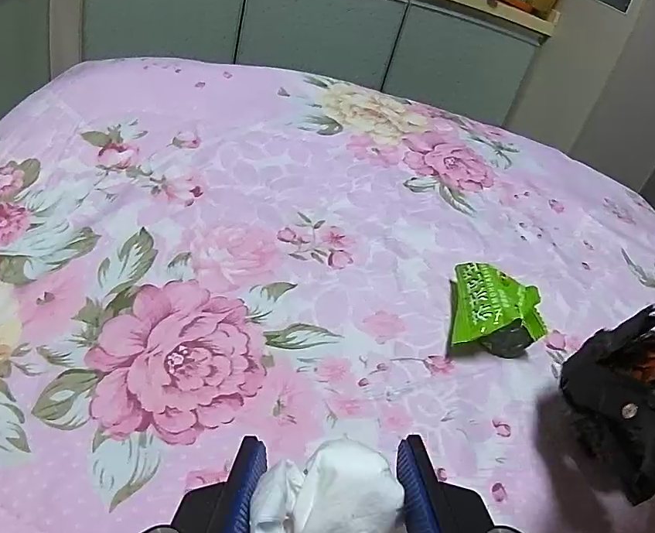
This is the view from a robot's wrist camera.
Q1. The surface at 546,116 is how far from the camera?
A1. 108.4 cm.

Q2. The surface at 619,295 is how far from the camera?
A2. 30.8 cm.

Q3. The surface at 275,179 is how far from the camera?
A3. 29.6 cm.

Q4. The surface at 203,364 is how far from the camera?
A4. 18.8 cm.

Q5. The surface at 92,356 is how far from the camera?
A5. 17.7 cm.

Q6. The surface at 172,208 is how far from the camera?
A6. 25.2 cm.

